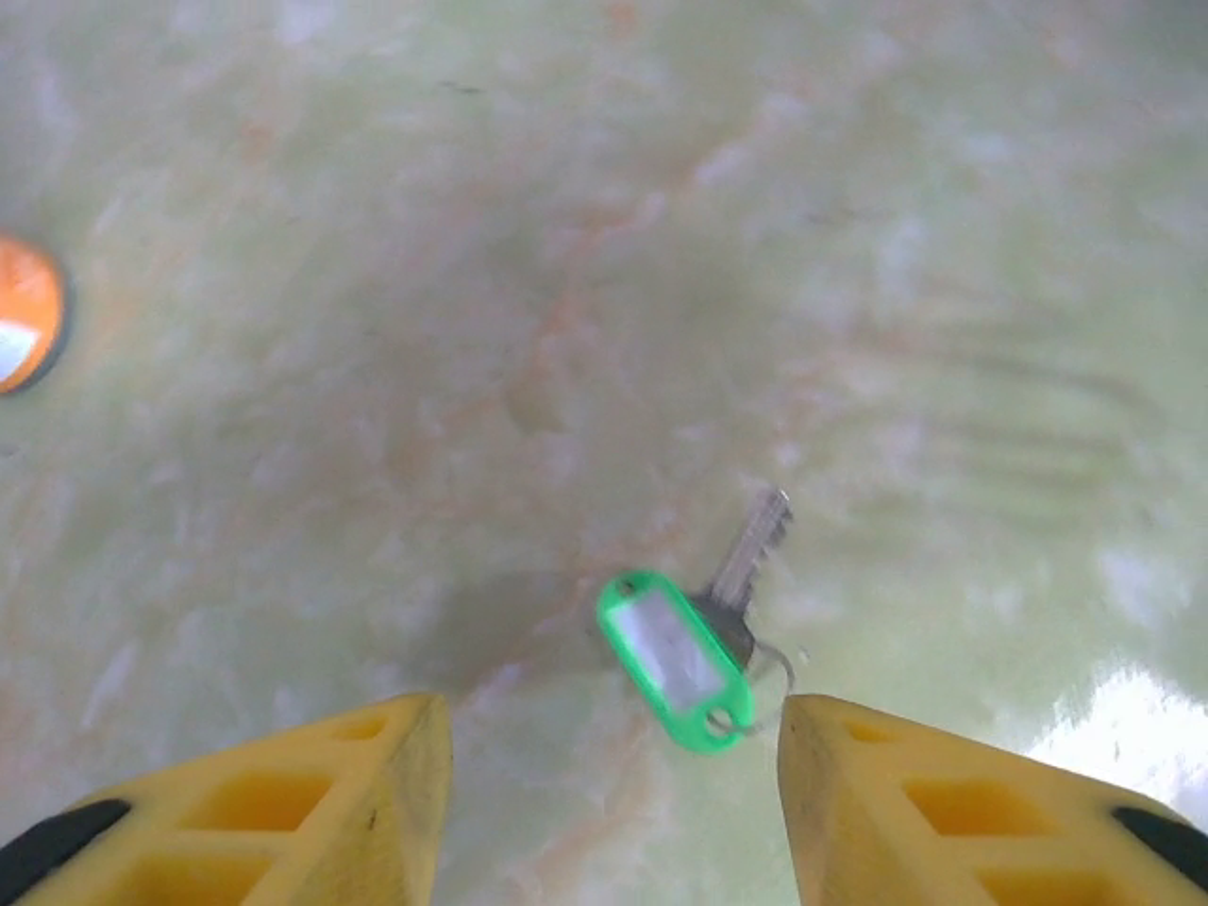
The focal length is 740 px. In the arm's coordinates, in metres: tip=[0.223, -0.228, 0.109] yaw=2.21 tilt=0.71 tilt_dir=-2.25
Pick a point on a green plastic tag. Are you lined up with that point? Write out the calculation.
Green plastic tag: pixel (669, 650)
Spot straight below the gripper: (690, 637)
Error right in the image ≈ -0.006 m
Error up in the image ≈ -0.003 m
Image right, in the arm's axes = (cos(yaw), sin(yaw)) = (cos(2.21), sin(2.21)) = (-0.597, 0.803)
Image up, in the arm's axes = (-sin(yaw), cos(yaw)) = (-0.803, -0.597)
Move = error right · image right + error up · image up = -0.006 · (-0.597, 0.803) + (-0.003) · (-0.803, -0.597) = (0.006, -0.003) m
New position = tip + move = (0.223, -0.228) + (0.006, -0.003) = (0.229, -0.231) m
Distance to move = √(0.006² + (-0.003)²) = 0.007 m
Lined up (within 0.02 m)? 0.007 < 0.02, so yes
